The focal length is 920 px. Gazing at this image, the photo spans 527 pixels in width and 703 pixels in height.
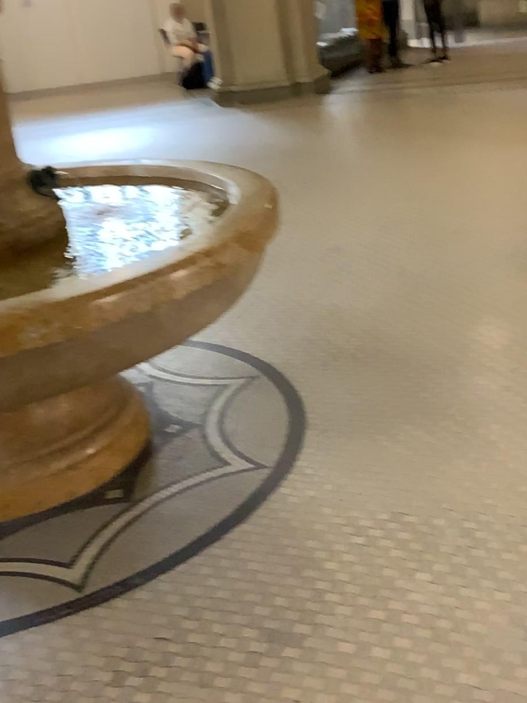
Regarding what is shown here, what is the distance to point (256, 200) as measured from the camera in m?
2.75

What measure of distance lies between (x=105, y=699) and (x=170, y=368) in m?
1.67

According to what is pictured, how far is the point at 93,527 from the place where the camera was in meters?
2.68

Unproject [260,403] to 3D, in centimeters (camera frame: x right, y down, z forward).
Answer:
(-1, 18, 328)

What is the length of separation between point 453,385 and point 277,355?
76 cm

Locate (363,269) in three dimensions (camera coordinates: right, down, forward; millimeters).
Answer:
(494, -402, 4485)

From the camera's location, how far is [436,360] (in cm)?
343

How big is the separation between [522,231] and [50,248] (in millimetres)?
2864

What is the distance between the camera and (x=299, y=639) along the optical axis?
2.13m

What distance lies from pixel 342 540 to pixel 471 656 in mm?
544

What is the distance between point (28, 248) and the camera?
274 cm

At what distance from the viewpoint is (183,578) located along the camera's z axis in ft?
7.87

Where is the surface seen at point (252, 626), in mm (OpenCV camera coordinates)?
(-26, 649, 2193)

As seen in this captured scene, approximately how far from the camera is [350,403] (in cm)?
319

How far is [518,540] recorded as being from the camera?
7.71 feet

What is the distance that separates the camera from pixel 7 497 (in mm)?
2772
